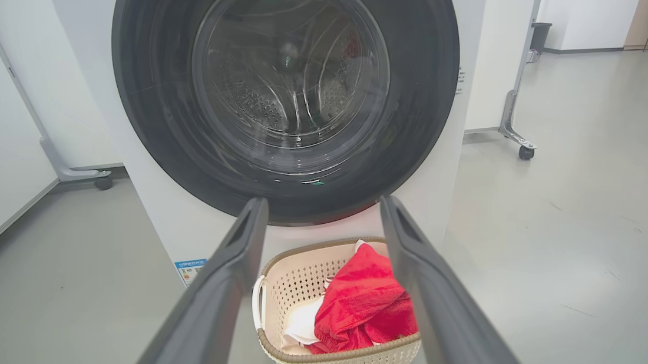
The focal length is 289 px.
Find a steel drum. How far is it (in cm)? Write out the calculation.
Pixel: (288, 88)
Opposite edges: (224, 128), (363, 6)
Size in pixels = √((363 − 224)² + (128 − 6)²) = 185 px
True size ≈ 27.1 cm
Depth = focal length × true size / size in pixels = 289 × 27.1 / 185 = 42.3 cm
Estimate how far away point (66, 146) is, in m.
0.883
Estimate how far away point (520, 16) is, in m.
0.958
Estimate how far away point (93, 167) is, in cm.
93.6
